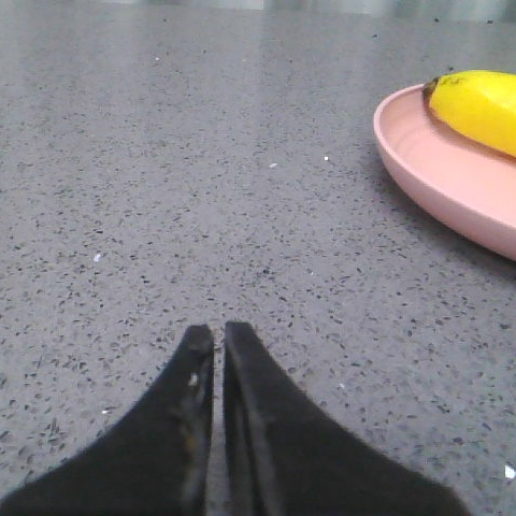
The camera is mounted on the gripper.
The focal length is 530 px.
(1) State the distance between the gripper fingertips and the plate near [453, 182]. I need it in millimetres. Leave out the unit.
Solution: 212
